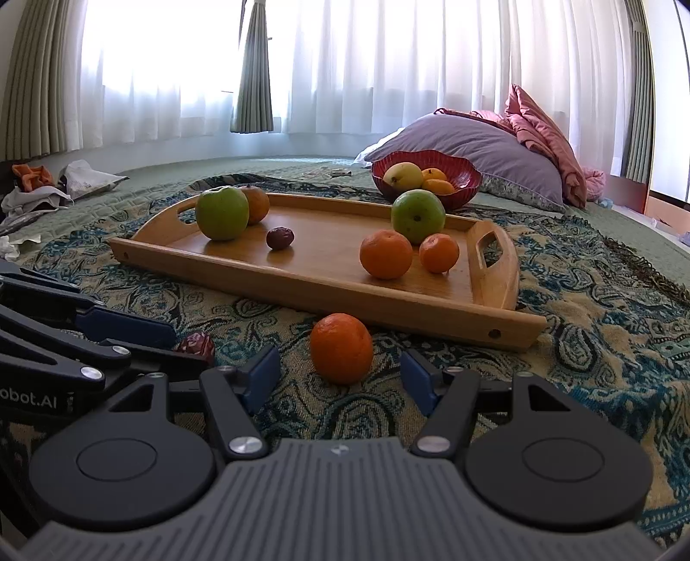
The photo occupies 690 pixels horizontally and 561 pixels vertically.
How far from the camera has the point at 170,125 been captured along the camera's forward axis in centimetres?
124.0

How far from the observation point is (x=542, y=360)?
0.532ft

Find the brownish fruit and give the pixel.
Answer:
(255, 204)

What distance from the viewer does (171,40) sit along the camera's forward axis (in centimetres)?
107.0

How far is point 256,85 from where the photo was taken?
1535 millimetres

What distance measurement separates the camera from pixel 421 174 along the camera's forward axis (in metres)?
0.560

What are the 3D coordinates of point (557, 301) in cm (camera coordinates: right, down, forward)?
(18.1, 2.2, 22.4)

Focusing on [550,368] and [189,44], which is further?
[189,44]

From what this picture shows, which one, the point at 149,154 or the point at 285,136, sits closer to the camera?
the point at 149,154

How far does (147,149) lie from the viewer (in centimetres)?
118.9

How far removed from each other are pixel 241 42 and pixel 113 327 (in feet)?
6.385

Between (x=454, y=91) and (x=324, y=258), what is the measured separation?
1.541m

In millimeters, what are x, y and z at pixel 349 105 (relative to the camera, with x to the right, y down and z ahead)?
(42, -927, 1597)

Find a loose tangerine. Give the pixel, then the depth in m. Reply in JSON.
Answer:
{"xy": [342, 348], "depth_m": 0.144}

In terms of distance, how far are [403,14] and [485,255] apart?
168.2 cm

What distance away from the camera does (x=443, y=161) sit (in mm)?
631

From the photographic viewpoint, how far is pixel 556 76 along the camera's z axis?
114.4cm

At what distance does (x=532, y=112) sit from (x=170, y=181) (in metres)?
1.233

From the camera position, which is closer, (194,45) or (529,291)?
(529,291)
